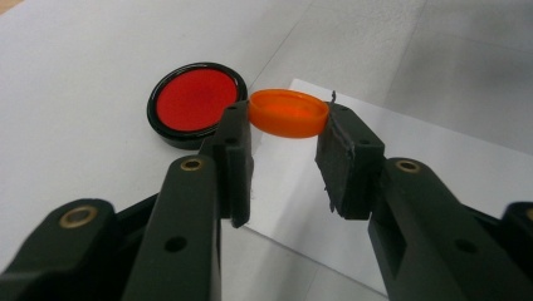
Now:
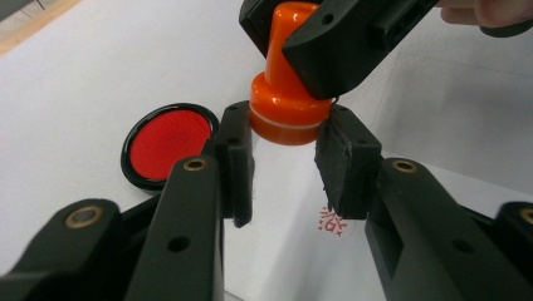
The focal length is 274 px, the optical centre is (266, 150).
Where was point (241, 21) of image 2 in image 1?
moved
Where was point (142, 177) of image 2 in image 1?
[171, 129]
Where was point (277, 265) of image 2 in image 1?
[303, 210]
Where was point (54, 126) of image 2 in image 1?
[72, 80]
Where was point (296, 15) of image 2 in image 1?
moved
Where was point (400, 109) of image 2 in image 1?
[415, 79]
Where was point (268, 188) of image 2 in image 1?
[292, 144]
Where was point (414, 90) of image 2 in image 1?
[428, 63]
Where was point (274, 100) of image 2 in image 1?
moved
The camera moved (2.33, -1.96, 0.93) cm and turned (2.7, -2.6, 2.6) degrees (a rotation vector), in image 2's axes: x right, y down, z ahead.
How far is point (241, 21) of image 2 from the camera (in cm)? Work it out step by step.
In image 1: it moved, so can't triangulate
Depth ≈ 7.9 cm
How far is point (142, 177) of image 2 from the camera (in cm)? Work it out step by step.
In image 1: (171, 129)
Lens distortion: small
With the camera's turn undone = (171, 129) rotated by (-2.7, 2.6, -2.6) degrees = (184, 146)
Parallax in x = 184 - 142 = 42 px
Pixels from centre = 184 - 266 = -82 px
Depth = (focal length * move right - pixels from centre * move ahead) / parallax = (274 * 2.33 - (-82) * 0.93) / 42 = (638.42 - (-76.26)) / 42 = 714.68 / 42 = 17.0 cm
